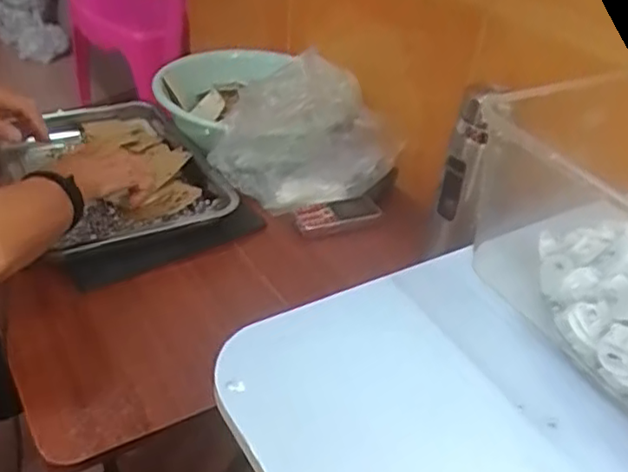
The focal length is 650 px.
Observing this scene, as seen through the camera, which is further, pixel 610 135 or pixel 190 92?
pixel 190 92

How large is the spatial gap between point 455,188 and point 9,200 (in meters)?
0.488

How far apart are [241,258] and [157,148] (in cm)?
29.2

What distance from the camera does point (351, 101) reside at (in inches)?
34.62

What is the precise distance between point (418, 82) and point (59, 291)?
0.669 meters

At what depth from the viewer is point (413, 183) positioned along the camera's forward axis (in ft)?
3.571

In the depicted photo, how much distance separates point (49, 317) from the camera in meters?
0.721

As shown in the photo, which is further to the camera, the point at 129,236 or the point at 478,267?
the point at 129,236

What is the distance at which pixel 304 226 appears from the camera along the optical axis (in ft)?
2.909

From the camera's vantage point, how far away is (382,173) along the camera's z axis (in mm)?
928

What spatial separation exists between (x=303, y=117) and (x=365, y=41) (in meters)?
0.268

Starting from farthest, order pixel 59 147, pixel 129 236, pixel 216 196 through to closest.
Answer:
pixel 59 147 → pixel 216 196 → pixel 129 236

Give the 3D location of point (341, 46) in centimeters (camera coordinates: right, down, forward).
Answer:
(4.5, -31.5, 107.1)

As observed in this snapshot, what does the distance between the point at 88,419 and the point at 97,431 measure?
20 millimetres

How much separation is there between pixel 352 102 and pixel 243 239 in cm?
23.8

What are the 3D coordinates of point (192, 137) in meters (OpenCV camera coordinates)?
(-0.175, -0.143, 0.934)

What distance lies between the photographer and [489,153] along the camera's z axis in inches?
27.56

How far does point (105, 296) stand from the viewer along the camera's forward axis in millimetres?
753

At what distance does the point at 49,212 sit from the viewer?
57.1 cm

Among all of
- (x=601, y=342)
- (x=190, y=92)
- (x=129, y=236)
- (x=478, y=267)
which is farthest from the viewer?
(x=190, y=92)

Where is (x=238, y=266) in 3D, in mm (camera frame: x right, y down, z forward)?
(-95, 39, 808)

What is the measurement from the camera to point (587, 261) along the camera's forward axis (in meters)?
0.485
